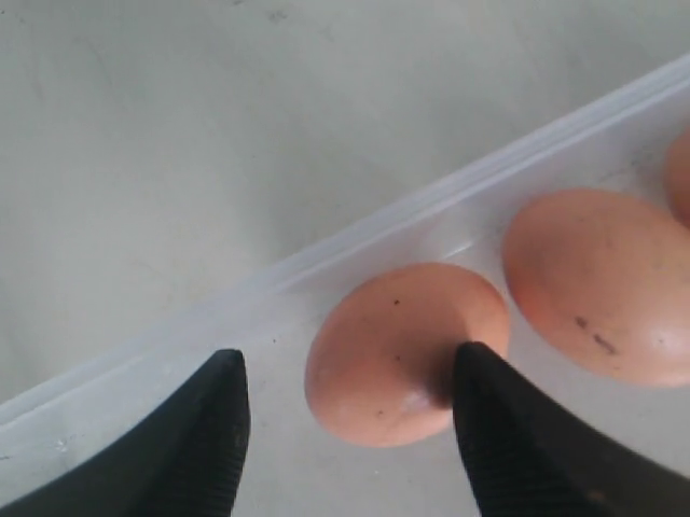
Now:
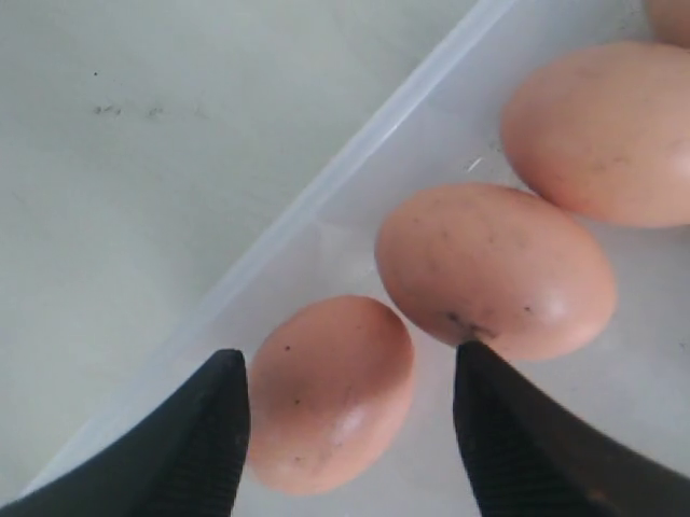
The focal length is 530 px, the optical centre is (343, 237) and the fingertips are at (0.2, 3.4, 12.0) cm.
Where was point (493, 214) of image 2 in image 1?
[665, 243]
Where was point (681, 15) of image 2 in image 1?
out of view
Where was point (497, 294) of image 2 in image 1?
[639, 317]
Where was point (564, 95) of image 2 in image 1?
out of view
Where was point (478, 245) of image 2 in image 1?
[642, 266]
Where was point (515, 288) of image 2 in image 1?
[659, 317]
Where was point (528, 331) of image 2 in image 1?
[651, 359]
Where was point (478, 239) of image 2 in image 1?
[644, 261]
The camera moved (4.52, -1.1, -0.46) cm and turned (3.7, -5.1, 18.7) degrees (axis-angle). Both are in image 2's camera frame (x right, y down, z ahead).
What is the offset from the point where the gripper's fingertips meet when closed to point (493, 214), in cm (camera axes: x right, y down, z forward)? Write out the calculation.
Match in image 1: (665, 243)
Lens distortion: small
Without the rotation = (665, 243) rotated by (-3.7, 5.1, -18.7) degrees = (721, 161)
Shift in x = 721 - 493 = 228 px
Pixels from centre = 721 - 343 = 378 px
Depth = (focal length * move right - pixels from centre * move ahead) / shift = (530 * 4.52 - 378 * (-0.46)) / 228 = (2395.6 - (-173.88)) / 228 = 2569.48 / 228 = 11.3 cm
Right of the camera = (x - centre x) * depth / focal length = (493 - 343) * 11.3 / 530 = 3.2 cm
Down from the camera = (y - centre y) * depth / focal length = (214 - 237) * 11.3 / 530 = -0.5 cm
From the fingertips = (right, down, depth) - fingertips = (3.2, -0.5, 11.3) - (0.2, 3.4, 12.0) = (3.0, -3.9, -0.7) cm
Is that point where the fingertips would close? no
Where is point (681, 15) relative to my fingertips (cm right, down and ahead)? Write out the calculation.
Match in image 1: out of view, so can't triangulate
Depth: about 12.3 cm
Right of the camera = (x - centre x) * depth / focal length = (681 - 343) * 12.3 / 530 = 7.8 cm
Down from the camera = (y - centre y) * depth / focal length = (15 - 237) * 12.3 / 530 = -5.2 cm
From the fingertips = (right, down, depth) - fingertips = (7.8, -5.2, 12.3) - (0.2, 3.4, 12.0) = (7.6, -8.6, 0.3) cm
Is that point where the fingertips would close? no
